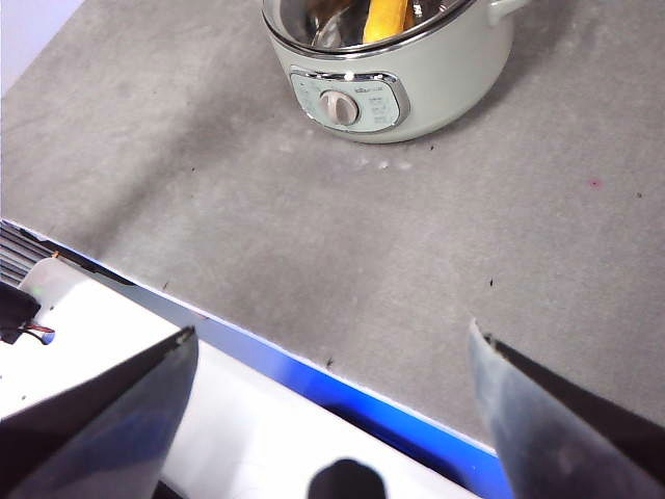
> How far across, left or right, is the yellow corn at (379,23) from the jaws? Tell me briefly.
4.2 cm right, approximately.
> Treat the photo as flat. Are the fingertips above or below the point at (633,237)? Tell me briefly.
The fingertips appear below the point at (633,237) in the photo.
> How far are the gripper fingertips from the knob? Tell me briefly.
Looks like 35.1 cm.
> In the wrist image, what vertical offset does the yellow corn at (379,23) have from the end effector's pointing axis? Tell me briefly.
Looks like 11.3 cm up.
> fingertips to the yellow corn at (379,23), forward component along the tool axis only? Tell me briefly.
The yellow corn at (379,23): 43.0 cm.
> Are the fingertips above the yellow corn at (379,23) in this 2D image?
No.
